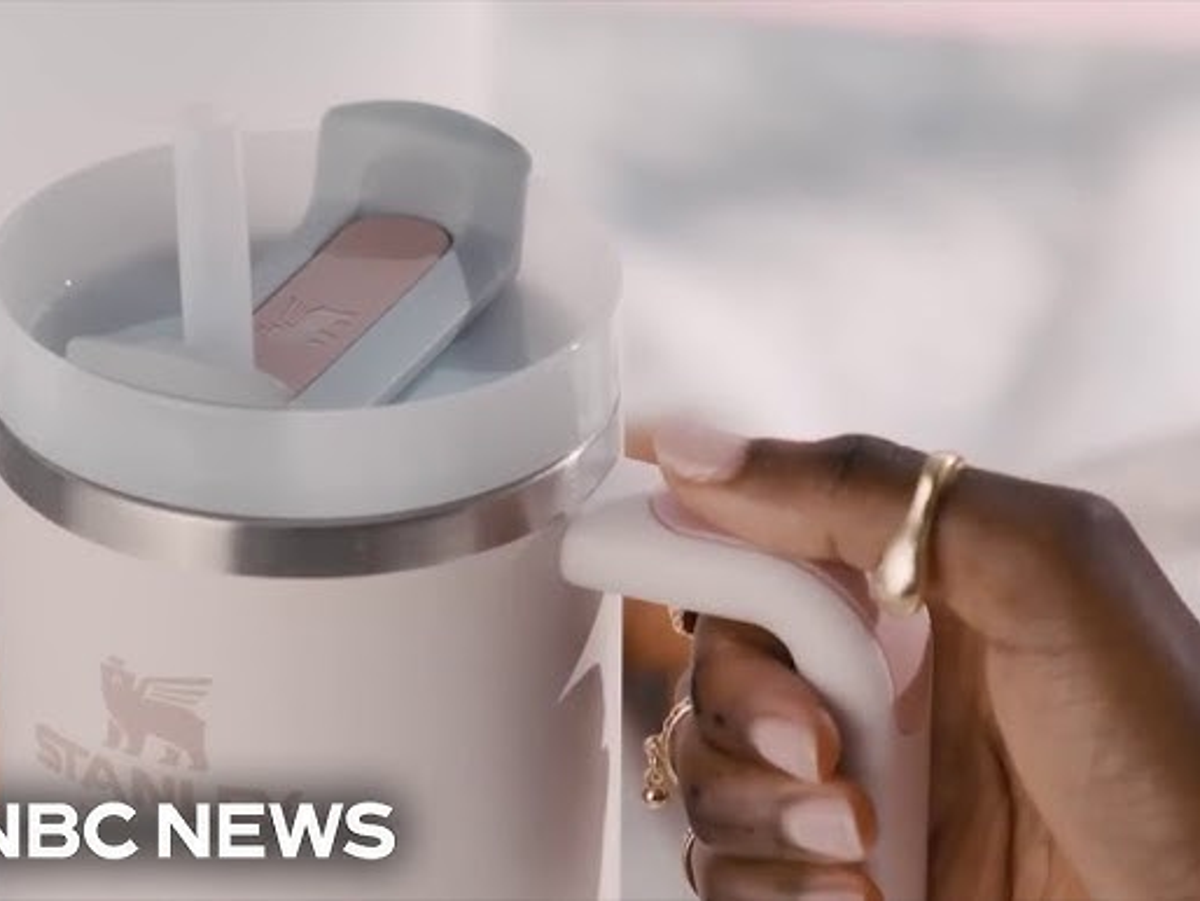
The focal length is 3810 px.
(1) From this photo, how wide is the white plastic straw? [centimetres]
Solution: roughly 1.0 centimeters
(2) I'd like the real length of the stainless steel rim, please. [centimetres]
Solution: About 8.4 centimeters, I think.
(3) Whats the length of the gold ring near <914, 540>
[centimetres]
Solution: 2.7 centimeters, roughly.
